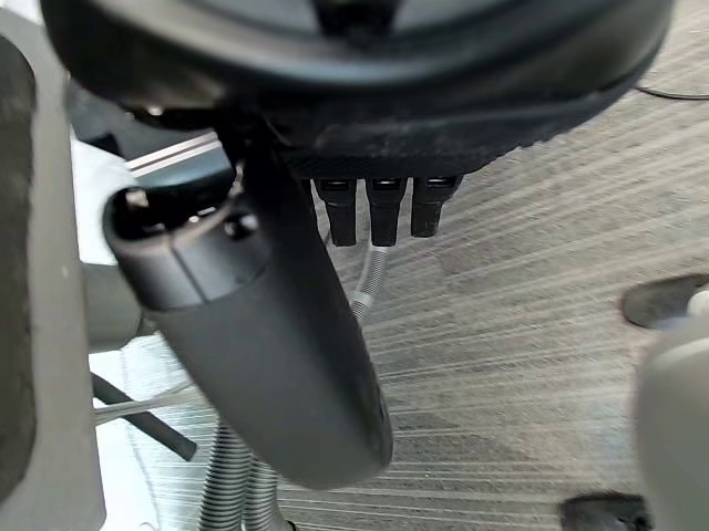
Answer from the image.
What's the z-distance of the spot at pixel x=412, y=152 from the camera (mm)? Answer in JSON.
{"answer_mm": 68}

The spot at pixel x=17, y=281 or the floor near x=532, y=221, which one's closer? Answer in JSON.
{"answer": "spot at pixel x=17, y=281"}

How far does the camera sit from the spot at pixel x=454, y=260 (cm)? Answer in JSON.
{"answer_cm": 64.2}

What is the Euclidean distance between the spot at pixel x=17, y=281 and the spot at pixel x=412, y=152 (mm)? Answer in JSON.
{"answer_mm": 205}

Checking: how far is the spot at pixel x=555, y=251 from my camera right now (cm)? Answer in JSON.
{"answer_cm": 55.7}

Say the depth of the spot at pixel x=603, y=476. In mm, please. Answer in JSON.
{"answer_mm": 519}

